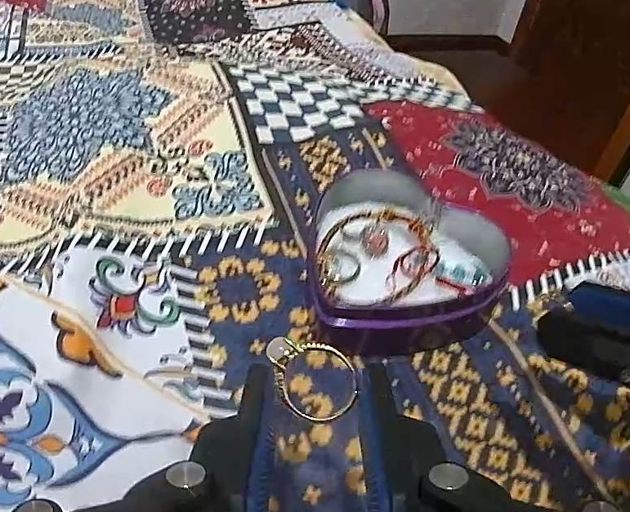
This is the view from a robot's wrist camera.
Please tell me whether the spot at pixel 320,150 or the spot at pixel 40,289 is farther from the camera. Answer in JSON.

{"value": "spot at pixel 320,150"}

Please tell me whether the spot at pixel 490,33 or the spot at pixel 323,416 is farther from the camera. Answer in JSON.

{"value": "spot at pixel 490,33"}

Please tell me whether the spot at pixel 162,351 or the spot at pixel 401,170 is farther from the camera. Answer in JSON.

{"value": "spot at pixel 401,170"}

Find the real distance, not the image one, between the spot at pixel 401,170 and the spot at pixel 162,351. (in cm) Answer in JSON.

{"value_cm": 19.0}

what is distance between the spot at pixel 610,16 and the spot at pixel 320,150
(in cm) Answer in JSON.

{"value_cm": 178.6}

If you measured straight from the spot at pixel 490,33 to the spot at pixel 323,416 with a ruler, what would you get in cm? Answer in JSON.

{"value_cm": 229.3}

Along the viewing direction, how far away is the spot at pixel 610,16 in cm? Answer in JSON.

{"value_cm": 147.6}

